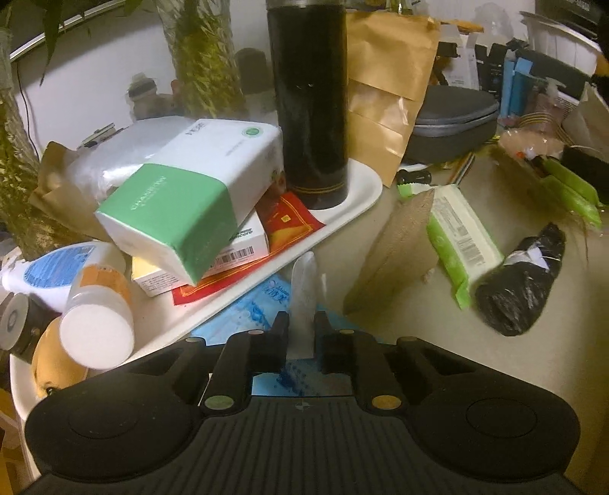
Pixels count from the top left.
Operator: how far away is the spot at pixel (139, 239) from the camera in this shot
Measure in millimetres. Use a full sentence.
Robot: In camera coordinates, the spot at pixel (139, 239) has a depth of 156 millimetres.
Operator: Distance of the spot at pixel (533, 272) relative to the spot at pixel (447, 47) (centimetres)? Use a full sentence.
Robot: The real-world distance between the spot at pixel (447, 47) and the spot at pixel (533, 272) is approximately 44.3 centimetres.
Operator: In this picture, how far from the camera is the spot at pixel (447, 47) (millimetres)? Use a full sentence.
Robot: From the viewpoint of this photo, the spot at pixel (447, 47) is 354 millimetres away.
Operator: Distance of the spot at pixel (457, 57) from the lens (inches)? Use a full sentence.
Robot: In this image, the depth of the spot at pixel (457, 57) is roughly 14.6 inches.
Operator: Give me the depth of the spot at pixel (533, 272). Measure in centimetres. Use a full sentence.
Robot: The spot at pixel (533, 272) appears at a camera distance of 15.2 centimetres.
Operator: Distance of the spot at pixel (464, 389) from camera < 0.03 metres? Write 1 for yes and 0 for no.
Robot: 0
